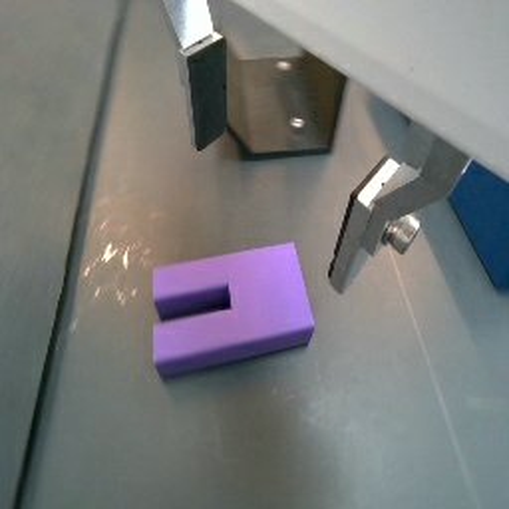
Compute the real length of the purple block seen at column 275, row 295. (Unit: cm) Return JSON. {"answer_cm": 10.1}
